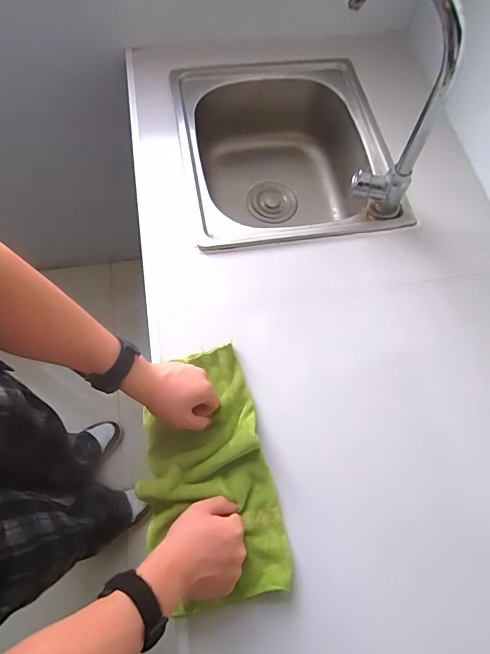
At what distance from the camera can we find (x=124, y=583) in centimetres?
37.8

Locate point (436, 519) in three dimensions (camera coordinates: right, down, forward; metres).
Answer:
(0.309, 0.312, 0.679)

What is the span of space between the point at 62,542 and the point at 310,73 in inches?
38.08

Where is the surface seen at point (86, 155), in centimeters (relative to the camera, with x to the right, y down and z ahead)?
(-36.7, -39.4, 96.1)

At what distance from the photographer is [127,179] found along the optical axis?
1.00 m

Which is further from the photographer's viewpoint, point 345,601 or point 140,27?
point 140,27

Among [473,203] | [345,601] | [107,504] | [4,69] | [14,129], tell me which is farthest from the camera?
[107,504]

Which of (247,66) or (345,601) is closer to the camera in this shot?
(345,601)

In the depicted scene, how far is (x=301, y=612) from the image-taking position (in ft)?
2.21

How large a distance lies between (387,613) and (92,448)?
0.83m

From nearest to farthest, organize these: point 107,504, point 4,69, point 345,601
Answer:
1. point 345,601
2. point 4,69
3. point 107,504

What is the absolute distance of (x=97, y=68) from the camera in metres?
0.84

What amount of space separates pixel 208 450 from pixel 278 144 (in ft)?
2.27

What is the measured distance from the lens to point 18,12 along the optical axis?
759mm

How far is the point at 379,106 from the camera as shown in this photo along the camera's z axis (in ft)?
3.33

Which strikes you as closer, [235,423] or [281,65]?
[235,423]

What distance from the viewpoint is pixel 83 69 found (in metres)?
0.84

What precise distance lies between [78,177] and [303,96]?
55.3 cm

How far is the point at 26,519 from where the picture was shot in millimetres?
587

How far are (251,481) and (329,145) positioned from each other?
26.90 inches

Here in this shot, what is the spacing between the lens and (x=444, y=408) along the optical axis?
0.69 meters

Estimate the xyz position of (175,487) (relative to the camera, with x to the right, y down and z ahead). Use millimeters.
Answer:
(-84, 193, 495)

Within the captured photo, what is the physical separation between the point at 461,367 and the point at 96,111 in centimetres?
88.3
